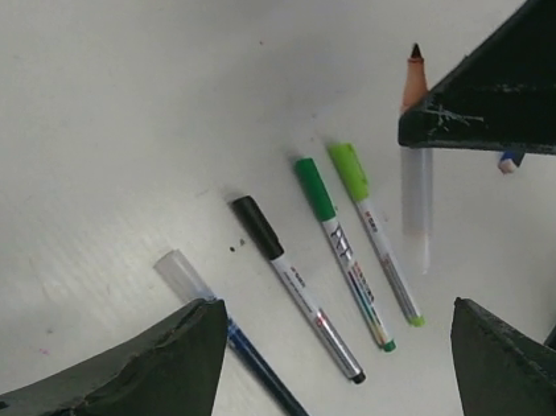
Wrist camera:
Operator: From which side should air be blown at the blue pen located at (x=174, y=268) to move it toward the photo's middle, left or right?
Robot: left
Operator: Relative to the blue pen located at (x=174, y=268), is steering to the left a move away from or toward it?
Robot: toward
